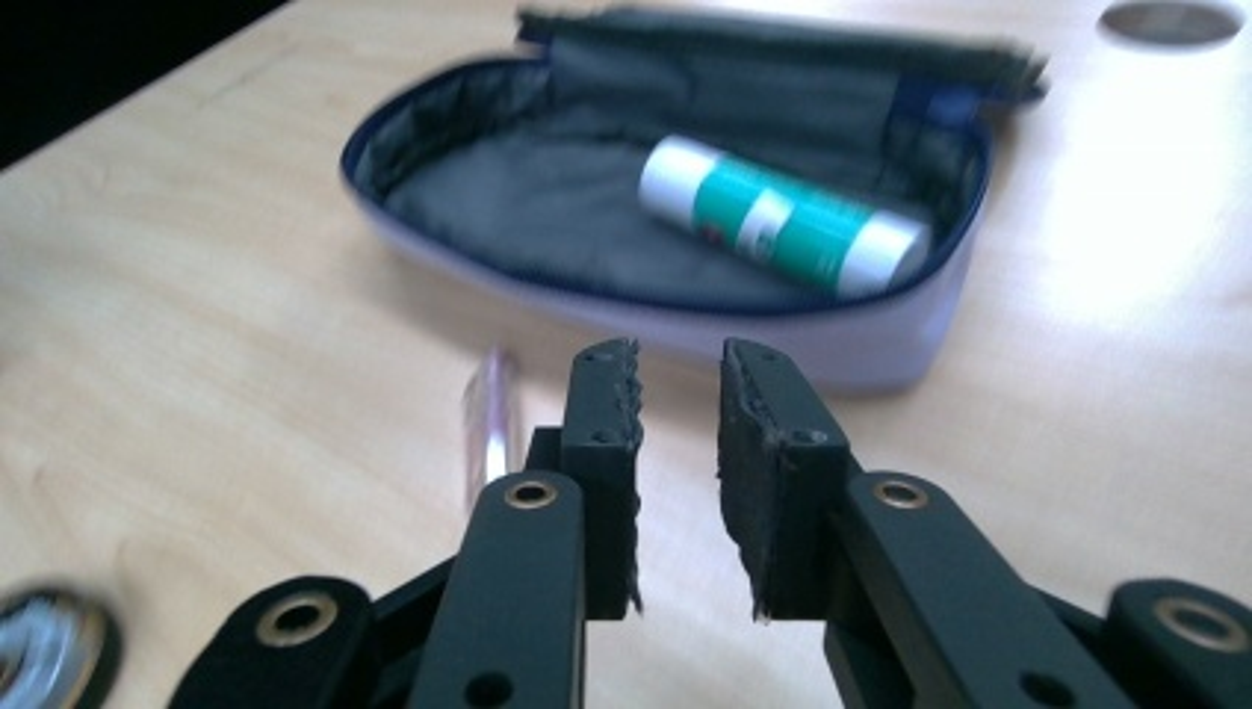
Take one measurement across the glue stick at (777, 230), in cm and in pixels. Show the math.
Actual size ~ 2.8 cm
Endpoints: (765, 268), (795, 182)
Size in pixels = sqrt((795 - 765)**2 + (268 - 182)**2) = 91 px
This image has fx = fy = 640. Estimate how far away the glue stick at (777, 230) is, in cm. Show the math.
Distance from the camera = focal length * actual size / size in pixels = 640 * 2.8 / 91 = 19.7 cm
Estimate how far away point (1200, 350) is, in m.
0.177
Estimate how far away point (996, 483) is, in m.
0.164
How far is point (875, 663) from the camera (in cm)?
6.6
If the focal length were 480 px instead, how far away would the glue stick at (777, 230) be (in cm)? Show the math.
Distance from the camera = focal length * actual size / size in pixels = 480 * 2.8 / 91 = 14.8 cm
